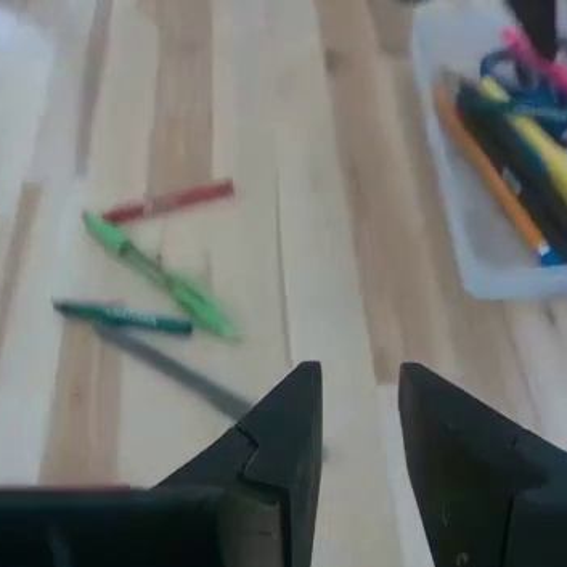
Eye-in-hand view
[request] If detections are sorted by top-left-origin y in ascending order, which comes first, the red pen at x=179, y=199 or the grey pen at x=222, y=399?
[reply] The red pen
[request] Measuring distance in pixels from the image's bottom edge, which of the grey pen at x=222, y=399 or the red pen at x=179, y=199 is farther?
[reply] The red pen
